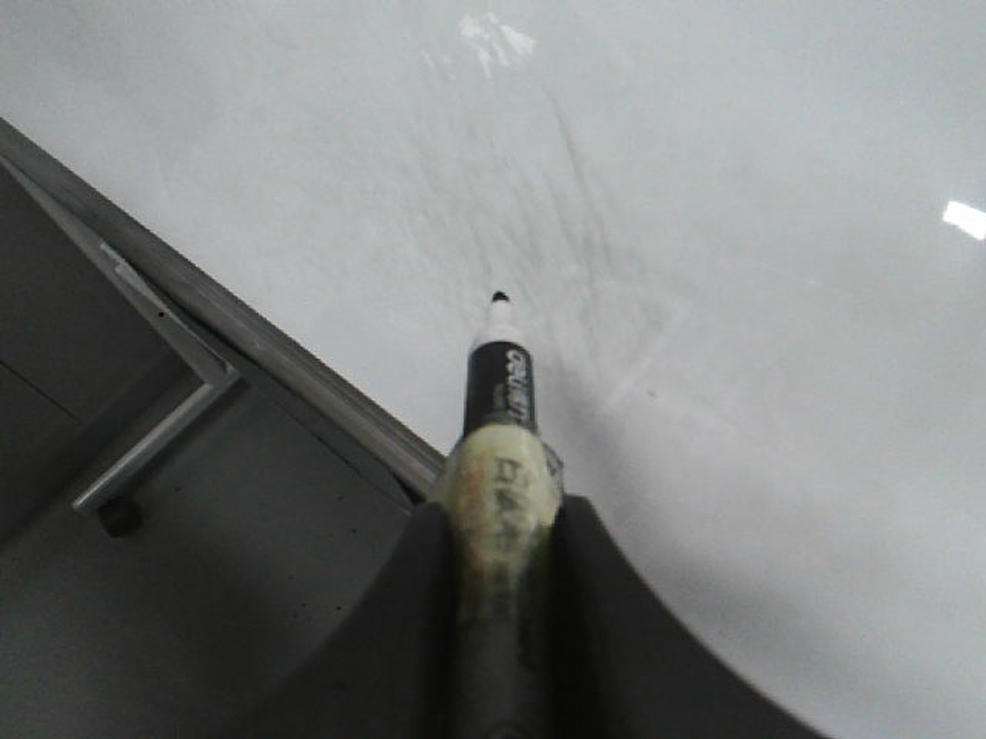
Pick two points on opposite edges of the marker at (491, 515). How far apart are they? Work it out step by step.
Physical span ~ 1.6 cm
Opposite edges: (449, 515), (555, 515)
Span in the image = 555 - 449 = 106 px
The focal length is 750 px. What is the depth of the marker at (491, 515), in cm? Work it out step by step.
Depth = focal length * physical span / span in the image = 750 * 1.6 / 106 = 11.3 cm
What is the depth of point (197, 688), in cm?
105.6
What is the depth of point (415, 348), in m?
0.283
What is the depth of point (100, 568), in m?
1.181
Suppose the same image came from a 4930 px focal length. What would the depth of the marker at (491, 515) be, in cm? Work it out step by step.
Depth = focal length * physical span / span in the image = 4930 * 1.6 / 106 = 74.4 cm
